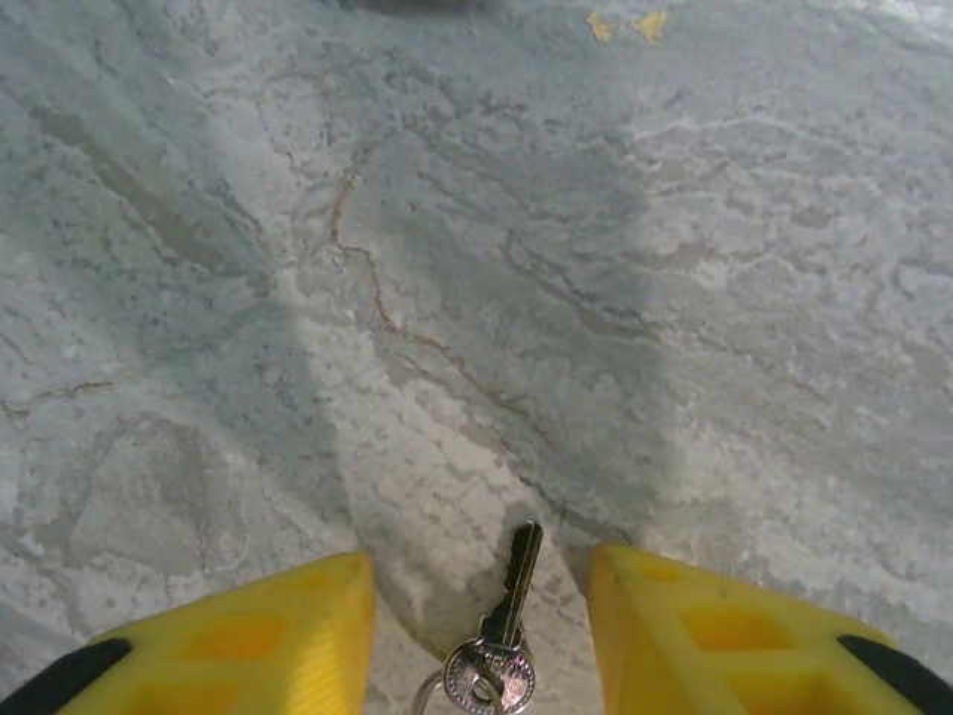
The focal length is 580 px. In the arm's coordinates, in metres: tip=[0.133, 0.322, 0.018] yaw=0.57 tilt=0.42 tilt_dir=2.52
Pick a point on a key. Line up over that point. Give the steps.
Key: at (487, 669)
Where the gripper would land: (488, 569)
Error right in the image ≈ -0.001 m
Error up in the image ≈ -0.016 m
Image right, in the arm's axes = (cos(yaw), sin(yaw)) = (cos(0.57), sin(0.57)) = (0.842, 0.540)
Image up, in the arm's axes = (-sin(yaw), cos(yaw)) = (-0.540, 0.842)
Move = error right × image right + error up × image up = -0.001 × (0.842, 0.540) + (-0.016) × (-0.540, 0.842) = (0.008, -0.014) m
Target = tip + move = (0.133, 0.322) + (0.008, -0.014) = (0.141, 0.308) m
Length of the move = √(0.008² + (-0.014)²) = 0.016 m
Lined up to begin with (within 0.02 m)? 0.016 < 0.02, so yes
